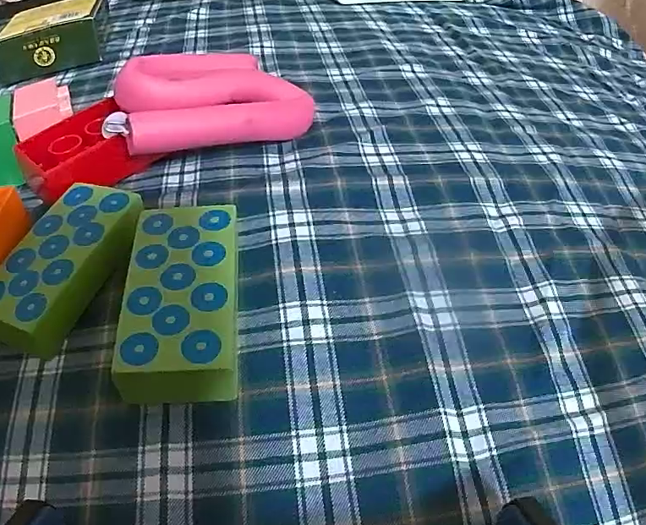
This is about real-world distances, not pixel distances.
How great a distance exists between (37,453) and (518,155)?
0.21 m

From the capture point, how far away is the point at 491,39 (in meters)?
0.32

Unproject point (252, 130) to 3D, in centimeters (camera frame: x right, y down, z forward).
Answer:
(-2.5, -4.9, 18.8)

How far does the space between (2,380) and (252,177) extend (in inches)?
4.44

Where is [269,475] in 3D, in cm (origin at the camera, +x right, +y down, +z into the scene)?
(-1.2, 4.9, 11.4)

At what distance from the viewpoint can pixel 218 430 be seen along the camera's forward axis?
0.12 meters

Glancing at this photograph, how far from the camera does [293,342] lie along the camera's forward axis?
0.14m

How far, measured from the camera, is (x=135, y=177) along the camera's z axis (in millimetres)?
191

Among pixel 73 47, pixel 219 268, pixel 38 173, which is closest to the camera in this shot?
pixel 219 268

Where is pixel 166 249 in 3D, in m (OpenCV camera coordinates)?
(-0.044, -0.004, 0.143)

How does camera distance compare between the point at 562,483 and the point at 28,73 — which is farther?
the point at 28,73

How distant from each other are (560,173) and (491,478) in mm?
142

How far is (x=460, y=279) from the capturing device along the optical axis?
160mm

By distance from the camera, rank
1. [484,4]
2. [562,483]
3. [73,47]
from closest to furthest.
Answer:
[562,483] → [73,47] → [484,4]

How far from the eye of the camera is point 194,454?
11.6 centimetres

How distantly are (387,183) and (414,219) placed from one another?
20 mm

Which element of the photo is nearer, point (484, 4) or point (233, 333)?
point (233, 333)

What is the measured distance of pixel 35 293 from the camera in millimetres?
130

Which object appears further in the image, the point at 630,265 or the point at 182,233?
the point at 630,265

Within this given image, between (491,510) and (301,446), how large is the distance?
49mm

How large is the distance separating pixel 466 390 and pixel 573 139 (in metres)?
0.16

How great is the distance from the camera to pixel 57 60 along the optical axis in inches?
10.25

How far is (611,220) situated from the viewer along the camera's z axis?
0.19m
